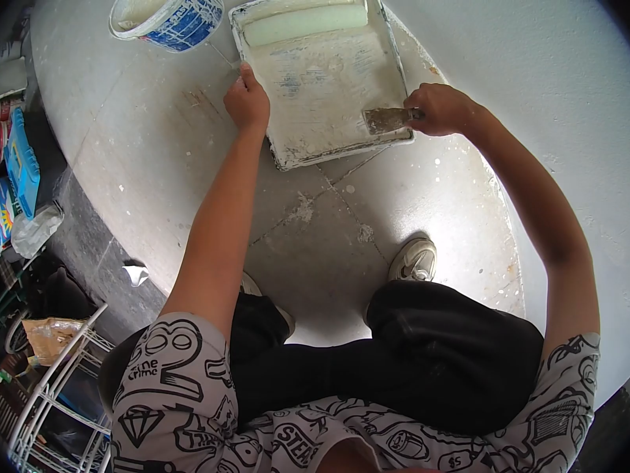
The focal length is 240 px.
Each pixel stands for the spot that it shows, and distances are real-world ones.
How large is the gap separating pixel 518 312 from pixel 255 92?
110.6 cm

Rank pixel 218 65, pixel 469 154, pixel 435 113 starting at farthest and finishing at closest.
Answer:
pixel 469 154, pixel 218 65, pixel 435 113

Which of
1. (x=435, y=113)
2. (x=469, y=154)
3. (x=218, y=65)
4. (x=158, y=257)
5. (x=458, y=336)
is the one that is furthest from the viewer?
(x=158, y=257)

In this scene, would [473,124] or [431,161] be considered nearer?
[473,124]

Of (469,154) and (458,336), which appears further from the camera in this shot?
(469,154)

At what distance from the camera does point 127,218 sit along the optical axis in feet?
1.800

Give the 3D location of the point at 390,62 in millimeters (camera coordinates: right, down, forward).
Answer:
(151, -342, 368)

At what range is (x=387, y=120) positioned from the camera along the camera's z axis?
1.312 feet

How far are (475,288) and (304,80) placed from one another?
0.719 meters

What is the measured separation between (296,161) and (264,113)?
0.123 meters

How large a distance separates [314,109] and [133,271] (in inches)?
28.25

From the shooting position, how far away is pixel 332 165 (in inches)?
18.95

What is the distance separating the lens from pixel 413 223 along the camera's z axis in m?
0.531

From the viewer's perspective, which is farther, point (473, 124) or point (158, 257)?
point (158, 257)

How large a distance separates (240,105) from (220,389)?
15.52 inches

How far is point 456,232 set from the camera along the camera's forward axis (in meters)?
0.541

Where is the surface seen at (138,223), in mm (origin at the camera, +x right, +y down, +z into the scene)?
(-499, -36, 553)

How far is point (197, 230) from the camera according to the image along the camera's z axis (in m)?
0.277

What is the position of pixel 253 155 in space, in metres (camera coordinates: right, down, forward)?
(-0.093, -0.125, 0.350)

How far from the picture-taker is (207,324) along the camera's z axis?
0.202m

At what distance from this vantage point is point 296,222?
21.12 inches

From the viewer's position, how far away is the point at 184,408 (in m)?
0.130

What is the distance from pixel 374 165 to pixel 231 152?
11.44 inches
